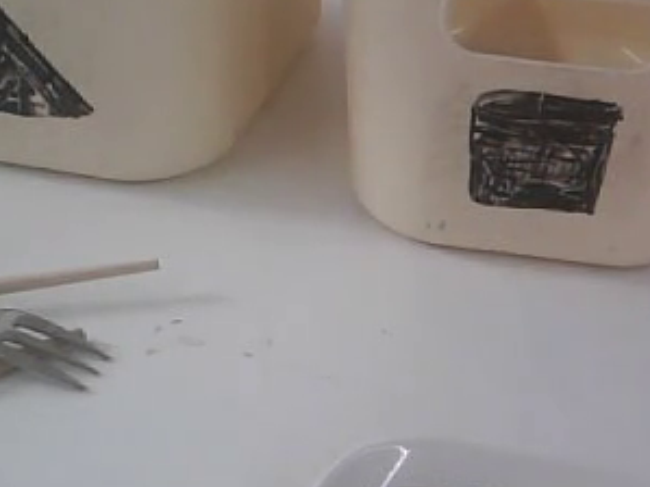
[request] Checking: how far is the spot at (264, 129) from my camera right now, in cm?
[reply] 55.9 centimetres.
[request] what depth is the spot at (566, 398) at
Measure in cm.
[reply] 38.5 centimetres.
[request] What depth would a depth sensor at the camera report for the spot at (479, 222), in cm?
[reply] 45.0 centimetres.
